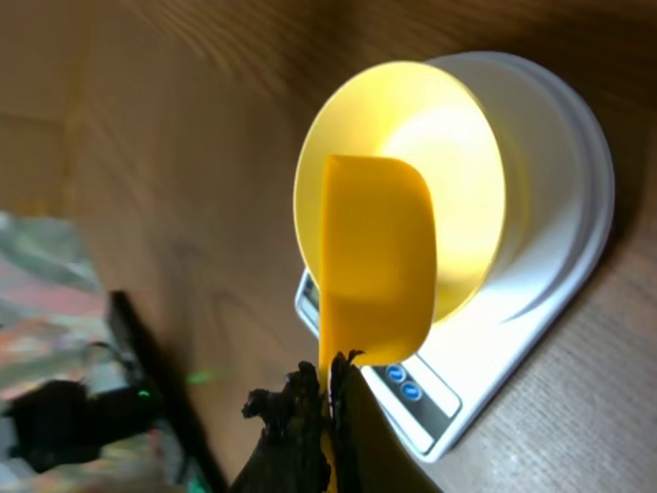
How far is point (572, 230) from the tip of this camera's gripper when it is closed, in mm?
146

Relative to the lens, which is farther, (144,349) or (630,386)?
(144,349)

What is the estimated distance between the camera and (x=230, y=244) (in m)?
0.449

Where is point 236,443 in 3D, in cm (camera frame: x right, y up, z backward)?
(-9.7, -20.5, -45.9)

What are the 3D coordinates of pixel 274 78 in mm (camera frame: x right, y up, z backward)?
(-47, 147, -385)

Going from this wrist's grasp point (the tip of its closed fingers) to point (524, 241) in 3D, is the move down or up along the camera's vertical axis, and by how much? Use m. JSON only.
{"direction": "up", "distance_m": 0.036}

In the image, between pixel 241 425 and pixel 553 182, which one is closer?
pixel 553 182

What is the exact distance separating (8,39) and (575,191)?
2.967ft

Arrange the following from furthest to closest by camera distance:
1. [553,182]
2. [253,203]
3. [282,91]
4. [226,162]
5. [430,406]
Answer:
[226,162] > [253,203] > [282,91] > [430,406] > [553,182]

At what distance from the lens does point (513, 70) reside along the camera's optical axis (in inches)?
7.91

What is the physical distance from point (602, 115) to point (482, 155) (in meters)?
0.062

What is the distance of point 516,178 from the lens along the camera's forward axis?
0.174 meters

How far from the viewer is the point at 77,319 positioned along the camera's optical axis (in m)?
1.120

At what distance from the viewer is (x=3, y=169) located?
2.707ft

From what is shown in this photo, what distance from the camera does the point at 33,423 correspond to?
45.6cm

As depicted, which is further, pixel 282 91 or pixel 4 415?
pixel 4 415

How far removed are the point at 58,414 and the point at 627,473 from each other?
51.1 cm

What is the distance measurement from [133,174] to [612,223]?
598 millimetres

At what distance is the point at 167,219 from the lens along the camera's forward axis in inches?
21.74

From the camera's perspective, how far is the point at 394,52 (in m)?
0.292

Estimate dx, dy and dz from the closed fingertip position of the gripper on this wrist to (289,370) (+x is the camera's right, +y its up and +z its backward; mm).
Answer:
(-31, -74, -295)

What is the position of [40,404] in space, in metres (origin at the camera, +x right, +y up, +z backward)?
(-0.314, -0.172, -0.469)

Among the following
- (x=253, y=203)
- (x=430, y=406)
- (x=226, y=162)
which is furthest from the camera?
(x=226, y=162)

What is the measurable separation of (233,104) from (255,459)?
1.364 ft

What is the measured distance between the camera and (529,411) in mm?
241

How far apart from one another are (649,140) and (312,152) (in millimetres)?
154

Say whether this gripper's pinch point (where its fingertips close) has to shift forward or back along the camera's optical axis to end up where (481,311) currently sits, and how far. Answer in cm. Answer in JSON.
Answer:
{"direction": "forward", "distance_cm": 12.4}
